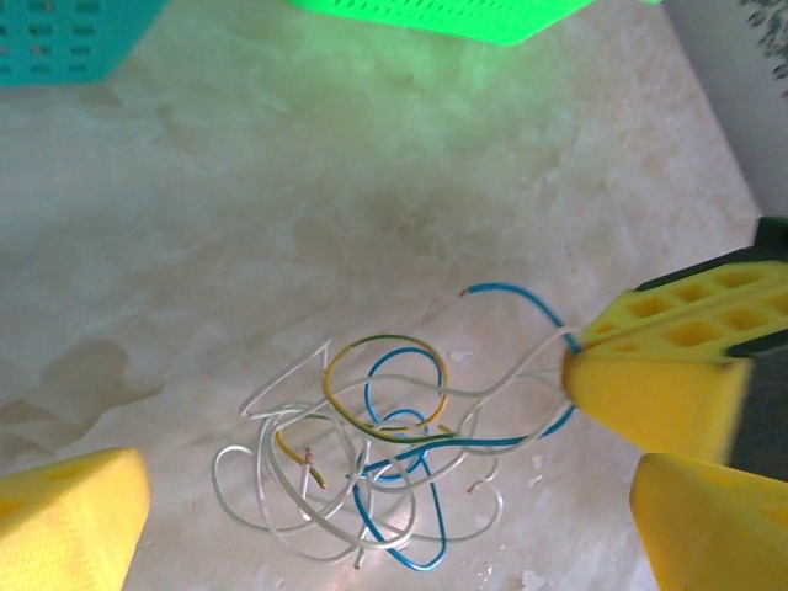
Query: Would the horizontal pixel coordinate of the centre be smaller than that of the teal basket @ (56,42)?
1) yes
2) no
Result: 2
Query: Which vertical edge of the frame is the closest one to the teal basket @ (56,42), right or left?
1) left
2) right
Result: 1
